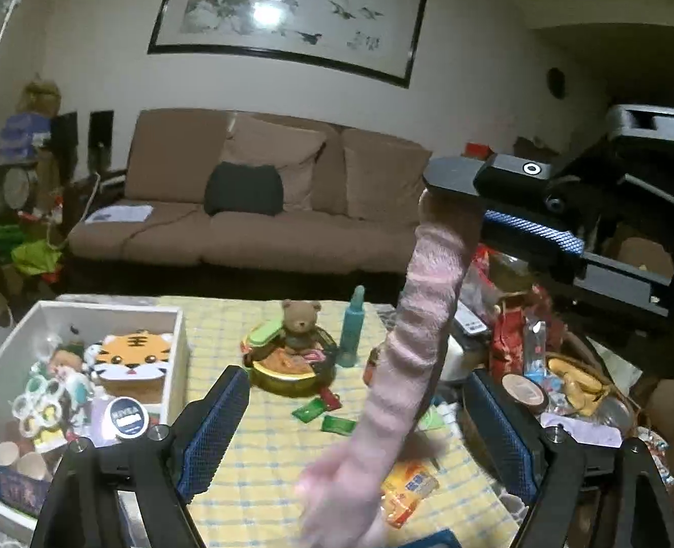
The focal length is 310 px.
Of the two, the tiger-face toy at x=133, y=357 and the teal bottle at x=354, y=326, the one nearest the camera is the tiger-face toy.
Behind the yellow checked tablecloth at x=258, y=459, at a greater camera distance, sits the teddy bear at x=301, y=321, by 120 mm.
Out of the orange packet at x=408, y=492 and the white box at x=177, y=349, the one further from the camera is the white box.
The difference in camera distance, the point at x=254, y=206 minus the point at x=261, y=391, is 947 mm.
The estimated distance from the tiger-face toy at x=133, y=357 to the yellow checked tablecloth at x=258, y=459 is 245 mm.
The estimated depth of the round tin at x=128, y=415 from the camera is 301 mm.
